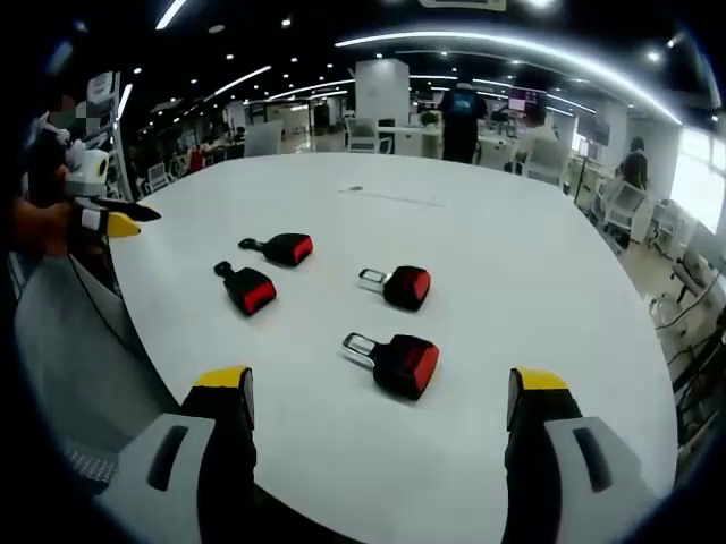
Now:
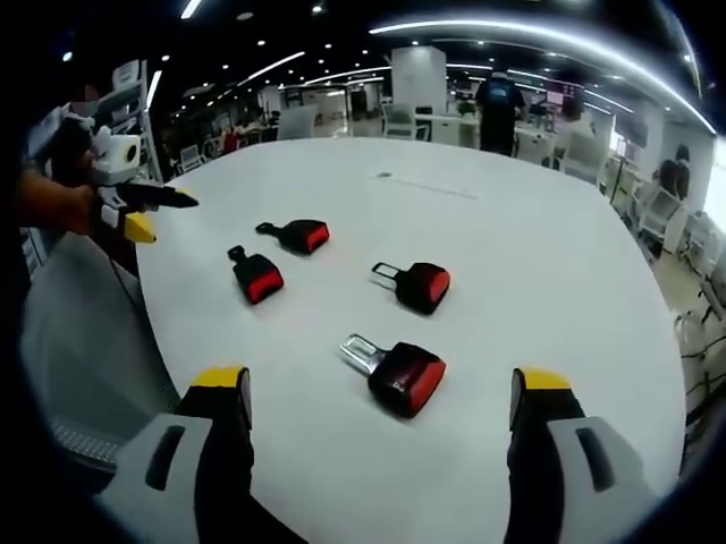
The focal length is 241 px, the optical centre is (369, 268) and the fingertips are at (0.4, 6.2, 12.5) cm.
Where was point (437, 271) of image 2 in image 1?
[419, 272]
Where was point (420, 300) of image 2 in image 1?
[406, 299]
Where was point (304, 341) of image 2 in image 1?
[304, 345]
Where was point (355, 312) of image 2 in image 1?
[348, 314]
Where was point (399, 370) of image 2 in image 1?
[401, 358]
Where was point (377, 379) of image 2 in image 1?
[380, 369]
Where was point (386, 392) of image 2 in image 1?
[391, 380]
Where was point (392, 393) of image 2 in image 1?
[397, 380]
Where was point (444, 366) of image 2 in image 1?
[437, 351]
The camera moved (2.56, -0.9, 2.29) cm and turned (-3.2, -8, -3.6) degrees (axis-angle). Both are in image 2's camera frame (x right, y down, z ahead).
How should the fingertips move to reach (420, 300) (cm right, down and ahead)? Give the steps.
Match in image 1: (406, 299)
Lens distortion: small
With the camera's turn undone = (406, 299) rotated by (3.2, 8, 3.6) degrees = (439, 290)
Parallax in x = 439 - 420 = 19 px
Pixels from centre = 439 - 369 = 70 px
Depth = (focal length * move right - pixels from centre * move ahead) / parallax = (241 * 2.56 - 70 * 2.29) / 19 = (616.96 - 160.3) / 19 = 456.66 / 19 = 24.0 cm
Right of the camera = (x - centre x) * depth / focal length = (420 - 369) * 24.0 / 241 = 5.1 cm
Down from the camera = (y - centre y) * depth / focal length = (300 - 268) * 24.0 / 241 = 3.2 cm
From the fingertips = (right, down, depth) - fingertips = (5.1, 3.2, 24.0) - (0.4, 6.2, 12.5) = (4.7, -3.0, 11.5) cm
Between the fingers? no
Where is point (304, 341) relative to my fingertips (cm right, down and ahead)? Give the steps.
Match in image 1: (304, 345)
Lens distortion: small
With the camera's turn undone = (304, 345) rotated by (3.2, 8, 3.6) degrees = (336, 325)
Parallax in x = 336 - 304 = 32 px
Pixels from centre = 336 - 369 = -33 px
Depth = (focal length * move right - pixels from centre * move ahead) / parallax = (241 * 2.56 - (-33) * 2.29) / 32 = (616.96 - (-75.57)) / 32 = 692.53 / 32 = 21.6 cm
Right of the camera ~ -6.2 cm
Down from the camera ~ 7.0 cm
From the fingertips = (right, down, depth) - fingertips = (-6.2, 7.0, 21.6) - (0.4, 6.2, 12.5) = (-6.6, 0.8, 9.1) cm
Between the fingers? no
